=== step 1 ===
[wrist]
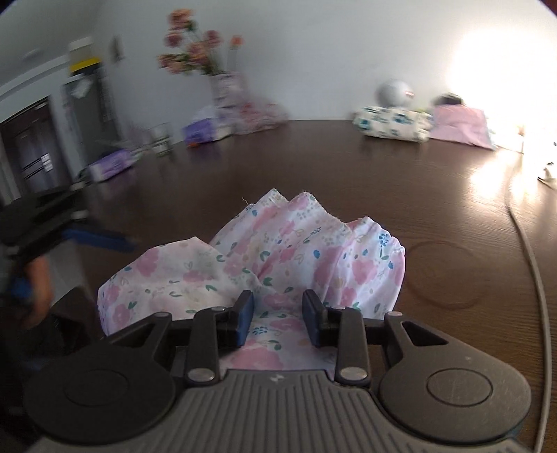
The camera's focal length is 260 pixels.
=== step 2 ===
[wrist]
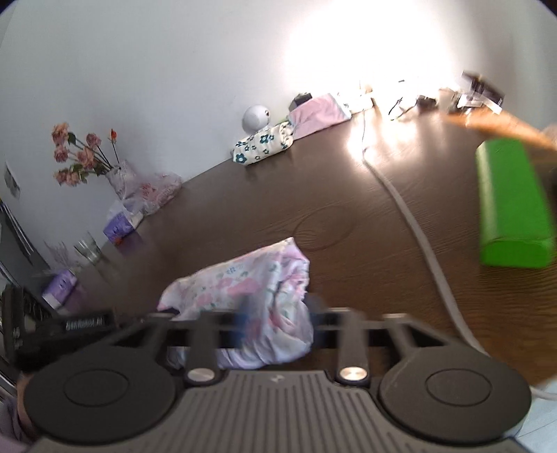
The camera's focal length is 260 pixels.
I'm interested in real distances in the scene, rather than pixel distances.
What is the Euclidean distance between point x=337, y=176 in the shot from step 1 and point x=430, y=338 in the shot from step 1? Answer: Roughly 32.8 cm
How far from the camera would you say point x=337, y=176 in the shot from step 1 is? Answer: Roughly 37.4 cm
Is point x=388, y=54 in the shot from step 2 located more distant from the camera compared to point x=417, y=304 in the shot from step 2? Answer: Yes
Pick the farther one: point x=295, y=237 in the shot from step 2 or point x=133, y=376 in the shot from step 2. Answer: Point x=295, y=237 in the shot from step 2
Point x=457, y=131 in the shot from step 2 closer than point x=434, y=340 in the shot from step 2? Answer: No
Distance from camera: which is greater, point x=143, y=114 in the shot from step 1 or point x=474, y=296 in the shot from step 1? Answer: Point x=143, y=114 in the shot from step 1
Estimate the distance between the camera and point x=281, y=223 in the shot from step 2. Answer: Roughly 35.1 cm
